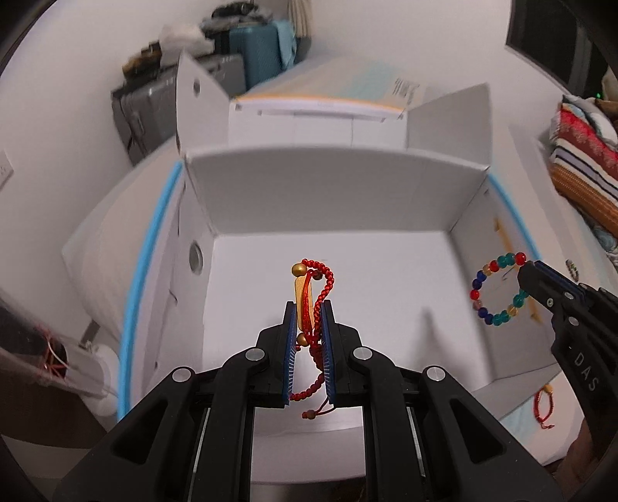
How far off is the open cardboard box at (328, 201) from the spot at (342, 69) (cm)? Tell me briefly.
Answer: Best guess: 92.9 centimeters.
